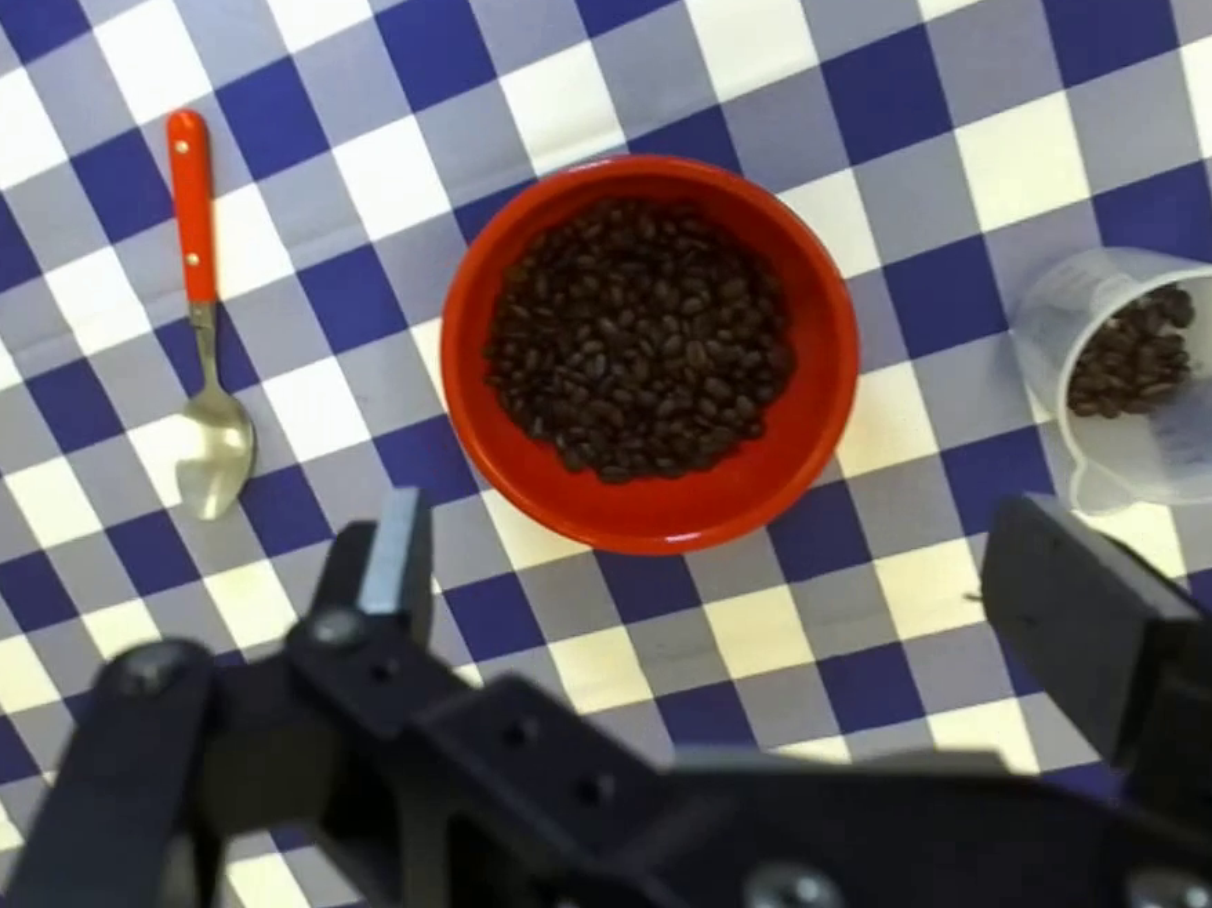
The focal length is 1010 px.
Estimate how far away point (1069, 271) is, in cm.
39.0
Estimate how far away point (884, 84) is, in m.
0.401
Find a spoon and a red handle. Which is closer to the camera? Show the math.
Spoon: at (210, 475), depth ≈ 51.3 cm
Red handle: at (191, 160), depth ≈ 45.1 cm
Compare the depths: 45.1 < 51.3
Answer: red handle
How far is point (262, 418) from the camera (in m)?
0.498
